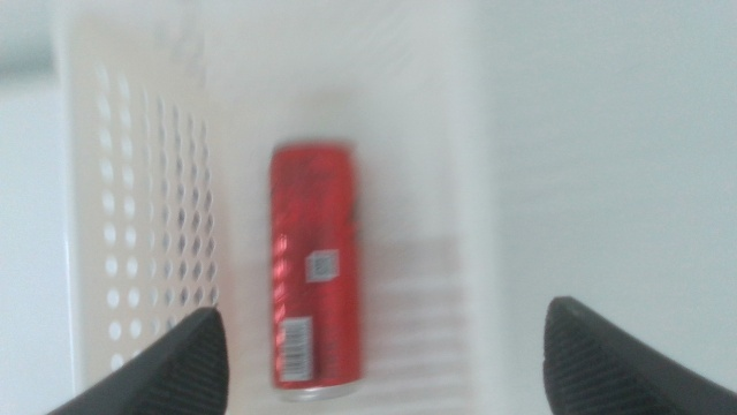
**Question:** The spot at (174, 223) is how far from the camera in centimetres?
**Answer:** 29.8 centimeters.

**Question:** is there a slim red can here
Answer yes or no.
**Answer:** yes

